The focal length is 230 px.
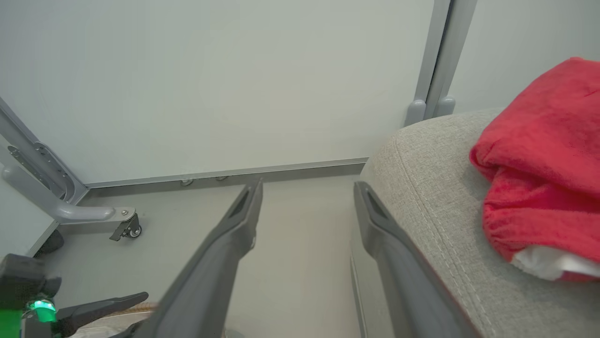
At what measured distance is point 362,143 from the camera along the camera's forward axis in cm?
60.0

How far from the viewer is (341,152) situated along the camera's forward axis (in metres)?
0.62

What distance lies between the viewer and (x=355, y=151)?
618 mm

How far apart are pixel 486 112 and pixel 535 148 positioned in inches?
6.52

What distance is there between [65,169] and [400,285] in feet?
2.91

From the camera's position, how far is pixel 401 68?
0.48 meters

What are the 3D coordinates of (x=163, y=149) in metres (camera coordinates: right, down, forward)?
(-0.354, -0.050, 0.595)

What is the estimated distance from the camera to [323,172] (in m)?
0.71

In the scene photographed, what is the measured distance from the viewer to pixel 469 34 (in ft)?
1.42

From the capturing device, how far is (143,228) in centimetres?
62.2

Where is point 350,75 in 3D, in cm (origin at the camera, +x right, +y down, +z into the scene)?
(10.8, -19.6, 48.4)

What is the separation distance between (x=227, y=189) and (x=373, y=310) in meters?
0.56

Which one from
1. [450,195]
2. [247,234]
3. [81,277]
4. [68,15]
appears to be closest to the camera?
[247,234]

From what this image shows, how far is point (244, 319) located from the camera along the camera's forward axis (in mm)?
434

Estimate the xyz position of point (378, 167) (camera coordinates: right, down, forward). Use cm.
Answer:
(9.6, -0.1, 27.8)

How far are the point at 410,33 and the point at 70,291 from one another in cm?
92.8

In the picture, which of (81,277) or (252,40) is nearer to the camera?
(252,40)

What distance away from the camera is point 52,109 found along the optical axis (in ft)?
1.66

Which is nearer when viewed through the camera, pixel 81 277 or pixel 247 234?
pixel 247 234

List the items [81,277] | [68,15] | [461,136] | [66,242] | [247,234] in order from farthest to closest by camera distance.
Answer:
[66,242] > [81,277] > [68,15] > [461,136] > [247,234]

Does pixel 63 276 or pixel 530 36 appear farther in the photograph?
pixel 63 276

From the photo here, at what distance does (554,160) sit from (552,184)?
14mm

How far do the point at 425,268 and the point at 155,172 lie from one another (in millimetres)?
733
